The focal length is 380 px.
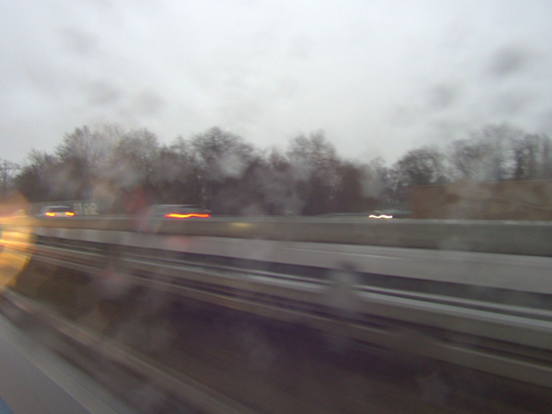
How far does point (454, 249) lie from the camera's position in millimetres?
2358

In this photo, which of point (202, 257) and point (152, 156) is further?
point (152, 156)

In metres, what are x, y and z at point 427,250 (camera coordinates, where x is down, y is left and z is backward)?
(0.29, -1.04, -2.59)

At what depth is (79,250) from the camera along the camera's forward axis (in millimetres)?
7137

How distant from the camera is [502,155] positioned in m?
62.2

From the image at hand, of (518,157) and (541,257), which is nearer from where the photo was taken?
(541,257)

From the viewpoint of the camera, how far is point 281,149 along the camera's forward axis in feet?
173

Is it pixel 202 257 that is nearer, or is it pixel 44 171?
pixel 202 257

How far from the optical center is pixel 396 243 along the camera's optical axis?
2.64 meters

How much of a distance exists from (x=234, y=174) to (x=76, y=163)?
2457 centimetres

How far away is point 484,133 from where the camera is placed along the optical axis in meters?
66.7

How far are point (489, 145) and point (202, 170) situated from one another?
1881 inches

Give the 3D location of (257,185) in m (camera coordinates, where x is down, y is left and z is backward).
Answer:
(-2.56, 2.32, -46.68)

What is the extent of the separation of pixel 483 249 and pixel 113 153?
190 feet

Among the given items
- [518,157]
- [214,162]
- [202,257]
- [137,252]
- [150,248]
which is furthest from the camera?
[518,157]

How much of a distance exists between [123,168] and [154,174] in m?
4.75

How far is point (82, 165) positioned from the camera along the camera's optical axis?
189ft

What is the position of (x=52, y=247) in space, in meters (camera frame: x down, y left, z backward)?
(0.77, 4.37, -7.41)

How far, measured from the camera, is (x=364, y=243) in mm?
2767

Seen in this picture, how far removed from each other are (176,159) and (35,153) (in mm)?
32057

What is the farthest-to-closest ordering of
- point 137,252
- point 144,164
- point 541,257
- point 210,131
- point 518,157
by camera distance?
point 518,157 > point 210,131 > point 144,164 > point 137,252 > point 541,257

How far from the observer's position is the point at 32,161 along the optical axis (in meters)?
68.3

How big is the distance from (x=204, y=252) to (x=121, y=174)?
1668 inches
